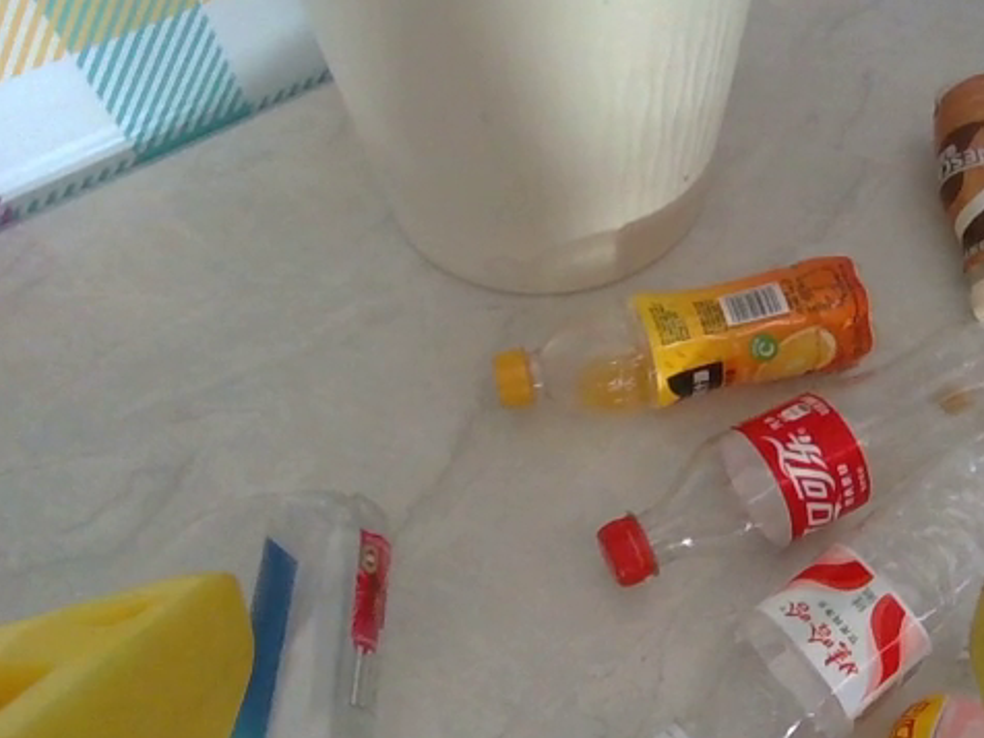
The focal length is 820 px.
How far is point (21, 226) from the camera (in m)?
0.542
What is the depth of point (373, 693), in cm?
35.7
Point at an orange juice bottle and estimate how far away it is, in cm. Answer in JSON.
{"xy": [660, 348], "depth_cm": 41.5}
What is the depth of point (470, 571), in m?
0.407
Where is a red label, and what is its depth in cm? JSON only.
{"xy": [811, 451], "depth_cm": 37.8}
